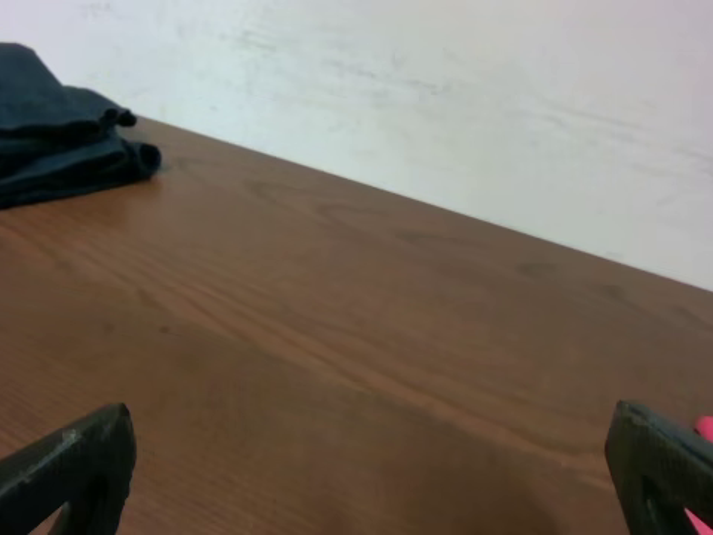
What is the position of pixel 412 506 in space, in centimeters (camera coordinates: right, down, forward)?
(3.1, 13.3, 26.8)

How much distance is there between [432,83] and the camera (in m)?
0.560

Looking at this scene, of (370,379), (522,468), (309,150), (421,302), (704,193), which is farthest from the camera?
(309,150)

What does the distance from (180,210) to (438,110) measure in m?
0.316

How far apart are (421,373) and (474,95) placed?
1.135 ft

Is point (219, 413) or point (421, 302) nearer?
point (219, 413)

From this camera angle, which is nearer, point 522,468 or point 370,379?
point 522,468

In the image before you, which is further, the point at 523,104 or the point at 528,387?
the point at 523,104

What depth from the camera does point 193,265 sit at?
0.431 metres

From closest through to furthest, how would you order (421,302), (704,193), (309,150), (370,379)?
(370,379), (421,302), (704,193), (309,150)

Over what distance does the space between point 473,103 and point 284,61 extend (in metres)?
0.247

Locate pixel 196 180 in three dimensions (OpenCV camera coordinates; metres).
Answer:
(-0.189, -0.103, 0.576)

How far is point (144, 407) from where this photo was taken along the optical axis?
29.6 centimetres

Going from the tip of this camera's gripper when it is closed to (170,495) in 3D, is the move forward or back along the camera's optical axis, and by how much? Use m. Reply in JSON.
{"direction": "forward", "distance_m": 0.158}

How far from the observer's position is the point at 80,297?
37.2cm

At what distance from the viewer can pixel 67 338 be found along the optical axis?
0.335 m

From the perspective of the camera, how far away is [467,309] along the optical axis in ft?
1.438

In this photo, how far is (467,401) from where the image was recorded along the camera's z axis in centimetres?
34.2

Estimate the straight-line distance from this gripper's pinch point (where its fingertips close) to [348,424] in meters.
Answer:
0.225

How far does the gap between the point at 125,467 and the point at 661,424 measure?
0.321ft

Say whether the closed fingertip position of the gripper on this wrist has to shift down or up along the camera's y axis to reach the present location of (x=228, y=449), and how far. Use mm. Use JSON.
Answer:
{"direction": "down", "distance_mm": 71}

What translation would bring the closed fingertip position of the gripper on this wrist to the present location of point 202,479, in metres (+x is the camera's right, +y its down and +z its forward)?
(-0.085, 0.081, 0.169)

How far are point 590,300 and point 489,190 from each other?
182 millimetres

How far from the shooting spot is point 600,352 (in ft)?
1.363

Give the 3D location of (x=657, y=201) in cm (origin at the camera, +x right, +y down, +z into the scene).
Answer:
(33.4, -7.3, 52.4)

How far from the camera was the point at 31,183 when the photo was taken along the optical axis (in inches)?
18.25

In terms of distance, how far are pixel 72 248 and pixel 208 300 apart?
0.138m
